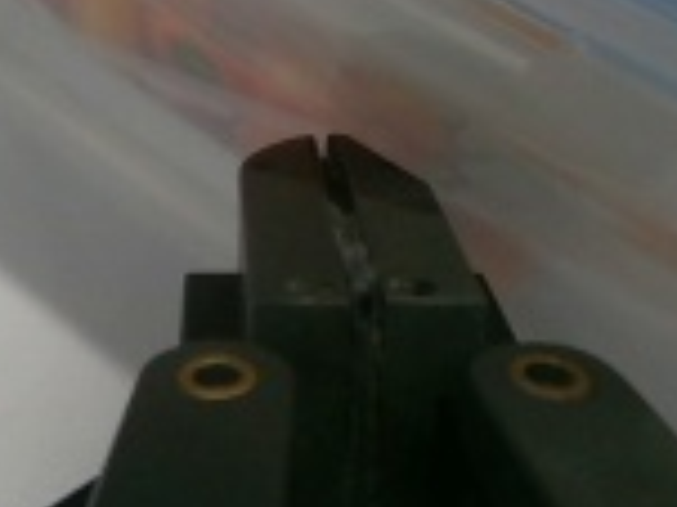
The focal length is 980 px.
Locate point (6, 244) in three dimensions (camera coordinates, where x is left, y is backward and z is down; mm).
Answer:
(49, -141, -1)

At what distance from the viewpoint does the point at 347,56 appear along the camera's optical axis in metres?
0.123

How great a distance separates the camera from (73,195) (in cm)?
14.6

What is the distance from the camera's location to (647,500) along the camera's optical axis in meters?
0.064

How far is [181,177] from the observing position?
144mm

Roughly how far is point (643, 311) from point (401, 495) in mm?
58

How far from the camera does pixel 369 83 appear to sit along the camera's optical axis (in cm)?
12.4

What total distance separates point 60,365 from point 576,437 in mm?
84

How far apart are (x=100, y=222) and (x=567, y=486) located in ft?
0.314

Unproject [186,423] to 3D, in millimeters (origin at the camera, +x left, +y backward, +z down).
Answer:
(11, -67, 12)

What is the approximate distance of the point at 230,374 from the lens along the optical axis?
0.073 metres

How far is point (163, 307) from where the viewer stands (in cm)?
13.9

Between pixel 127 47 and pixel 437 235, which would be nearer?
pixel 437 235

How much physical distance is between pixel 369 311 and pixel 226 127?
72 mm

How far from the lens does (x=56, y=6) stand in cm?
15.5

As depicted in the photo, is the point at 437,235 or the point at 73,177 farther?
the point at 73,177

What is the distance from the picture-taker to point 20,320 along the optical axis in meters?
0.136

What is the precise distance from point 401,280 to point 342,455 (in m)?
0.015

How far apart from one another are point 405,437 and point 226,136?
7.8cm

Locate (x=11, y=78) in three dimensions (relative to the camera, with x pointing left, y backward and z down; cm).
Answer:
(5.4, -15.5, -2.9)
